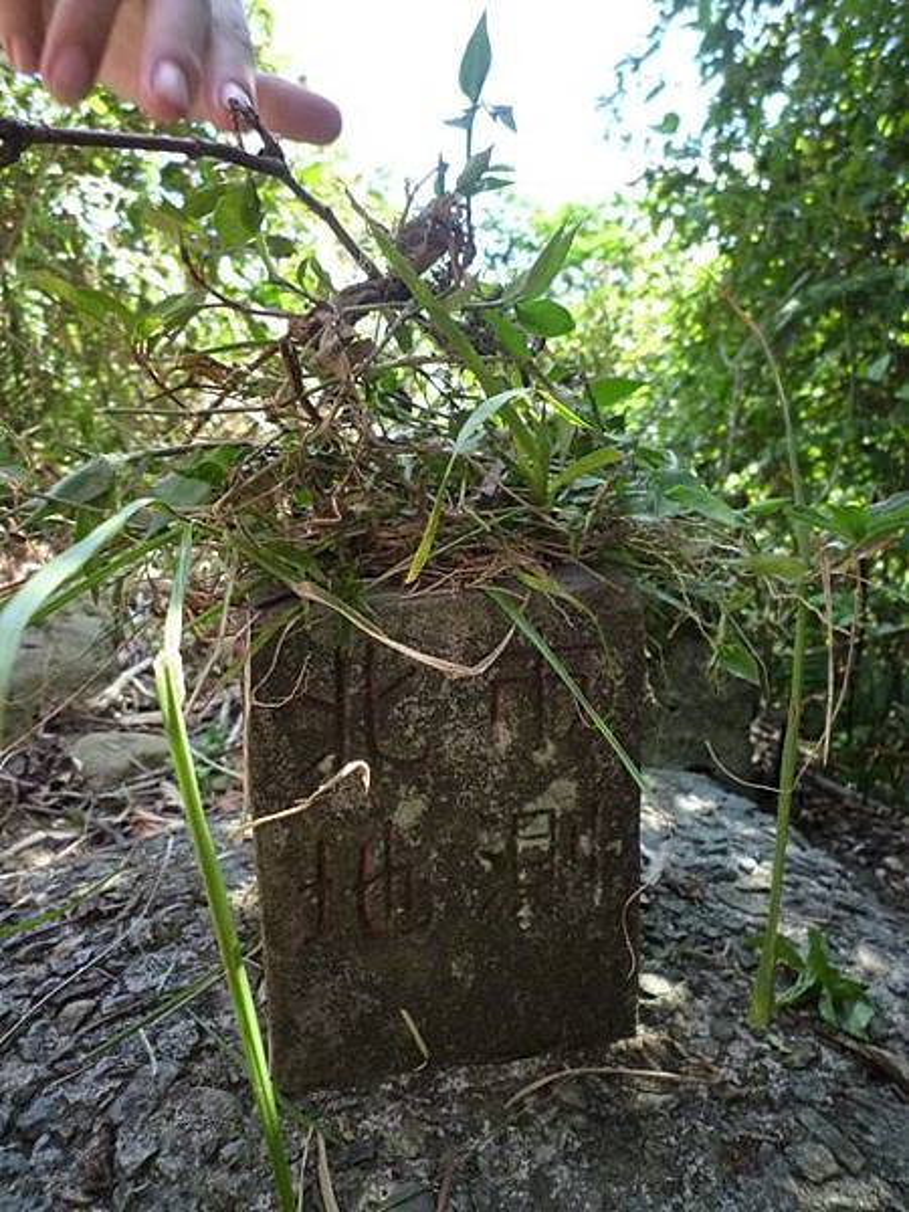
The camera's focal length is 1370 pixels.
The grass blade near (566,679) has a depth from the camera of 16 inches.
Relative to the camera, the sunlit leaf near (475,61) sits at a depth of 17 inches.
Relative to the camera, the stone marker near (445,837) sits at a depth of 19 inches.
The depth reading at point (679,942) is 23 inches.
